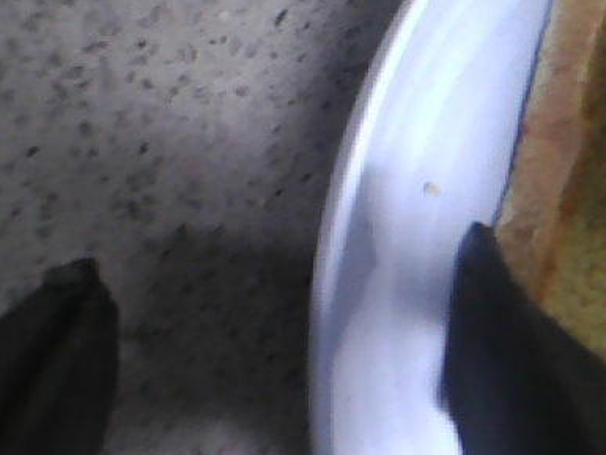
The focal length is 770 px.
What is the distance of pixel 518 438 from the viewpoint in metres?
0.095

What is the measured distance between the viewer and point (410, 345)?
163 millimetres

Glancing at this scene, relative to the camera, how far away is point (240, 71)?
0.146 meters

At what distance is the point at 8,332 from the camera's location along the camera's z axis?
0.091m

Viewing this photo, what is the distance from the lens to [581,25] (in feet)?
0.516

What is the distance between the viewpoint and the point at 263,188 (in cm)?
15.2

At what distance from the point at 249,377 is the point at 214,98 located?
5.5 centimetres

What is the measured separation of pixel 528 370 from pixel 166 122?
78 mm

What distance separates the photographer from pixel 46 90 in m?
0.131

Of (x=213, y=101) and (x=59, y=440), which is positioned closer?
(x=59, y=440)

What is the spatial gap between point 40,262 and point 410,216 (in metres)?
0.072

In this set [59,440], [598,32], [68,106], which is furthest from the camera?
[598,32]

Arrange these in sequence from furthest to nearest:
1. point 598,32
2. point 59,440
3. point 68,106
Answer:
point 598,32, point 68,106, point 59,440

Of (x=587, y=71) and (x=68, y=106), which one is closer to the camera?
(x=68, y=106)

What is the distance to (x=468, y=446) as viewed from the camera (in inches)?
4.41

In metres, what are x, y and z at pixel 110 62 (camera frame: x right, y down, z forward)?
(-0.034, -0.029, 0.135)

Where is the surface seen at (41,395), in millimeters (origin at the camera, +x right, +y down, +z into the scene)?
(-29, 19, 90)

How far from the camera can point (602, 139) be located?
0.156 meters

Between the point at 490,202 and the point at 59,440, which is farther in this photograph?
the point at 490,202

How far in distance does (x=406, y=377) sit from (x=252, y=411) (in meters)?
0.032

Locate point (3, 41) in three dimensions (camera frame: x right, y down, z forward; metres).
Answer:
(-0.050, -0.031, 0.127)

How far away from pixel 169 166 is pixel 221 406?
48 millimetres

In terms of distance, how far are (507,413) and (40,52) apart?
0.304ft
